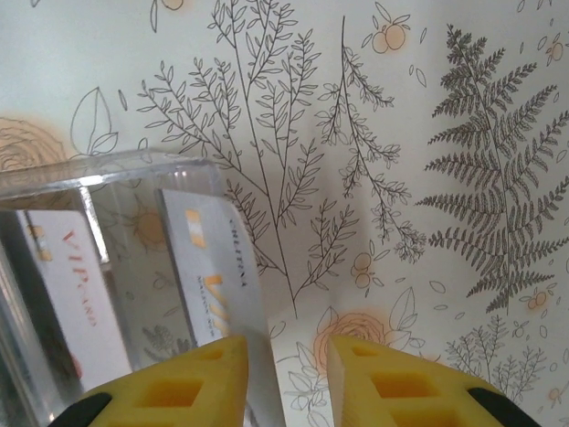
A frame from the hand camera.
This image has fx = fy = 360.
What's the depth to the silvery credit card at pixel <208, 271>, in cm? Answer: 10 centimetres
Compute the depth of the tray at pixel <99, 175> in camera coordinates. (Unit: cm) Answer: 11 centimetres
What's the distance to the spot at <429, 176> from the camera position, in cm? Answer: 18 centimetres
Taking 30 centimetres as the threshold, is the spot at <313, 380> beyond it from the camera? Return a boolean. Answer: false
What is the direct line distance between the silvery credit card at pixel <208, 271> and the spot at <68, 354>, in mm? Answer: 66 millimetres
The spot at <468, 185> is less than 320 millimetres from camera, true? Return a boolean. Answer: true
